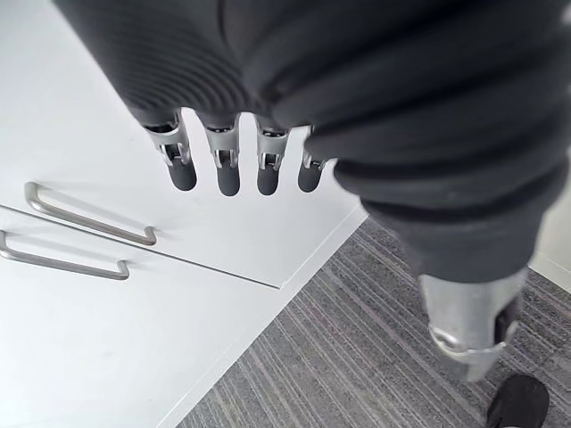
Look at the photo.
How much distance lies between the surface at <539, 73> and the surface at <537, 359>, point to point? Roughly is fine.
I'd say 63 cm.
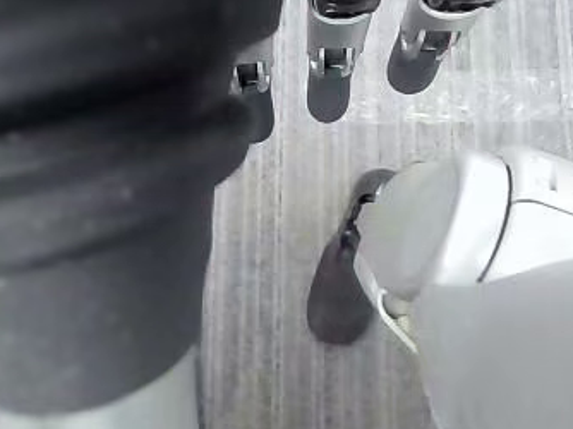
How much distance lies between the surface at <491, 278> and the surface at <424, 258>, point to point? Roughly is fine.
I'd say 3 cm.
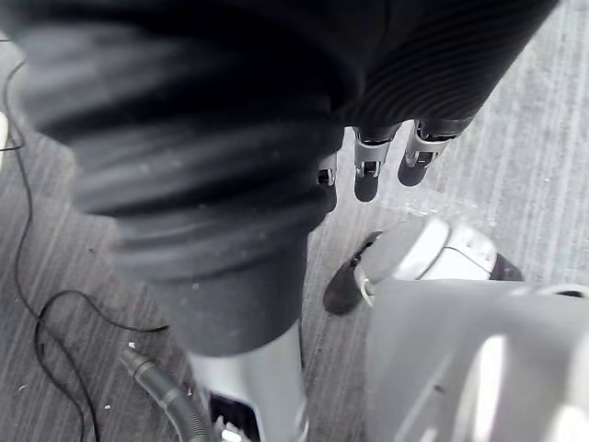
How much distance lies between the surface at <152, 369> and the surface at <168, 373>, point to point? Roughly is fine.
I'd say 5 cm.
